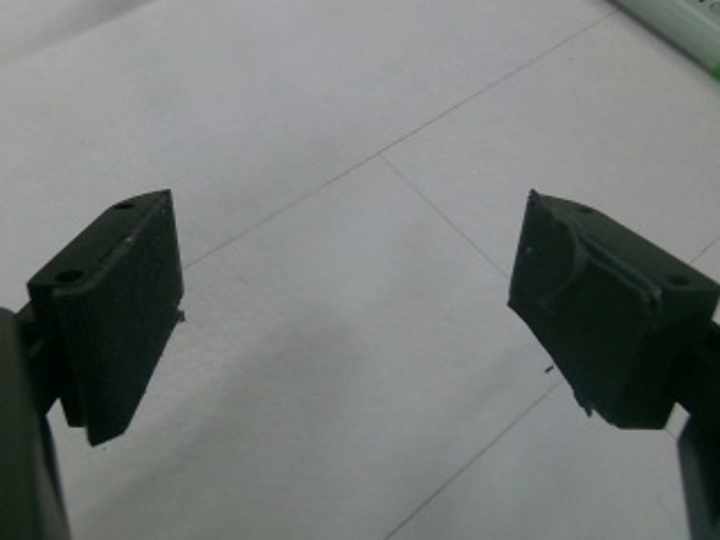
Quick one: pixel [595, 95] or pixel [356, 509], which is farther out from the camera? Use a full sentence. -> Checking pixel [356, 509] against pixel [595, 95], the farther from the camera turns out to be pixel [595, 95].
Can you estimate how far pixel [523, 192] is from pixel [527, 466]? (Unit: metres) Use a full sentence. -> As the crow flies, pixel [527, 466] to pixel [523, 192] is 0.087 m.
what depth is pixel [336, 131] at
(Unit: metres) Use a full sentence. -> From where the picture was taken, pixel [336, 131] is about 0.177 m away.
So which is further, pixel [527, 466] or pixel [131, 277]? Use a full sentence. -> Between pixel [527, 466] and pixel [131, 277], the more distant from the lens is pixel [527, 466].
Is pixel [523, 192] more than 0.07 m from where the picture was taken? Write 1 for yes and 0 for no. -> 1
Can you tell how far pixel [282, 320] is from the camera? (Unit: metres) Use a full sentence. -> From where the picture was taken, pixel [282, 320] is about 0.142 m away.
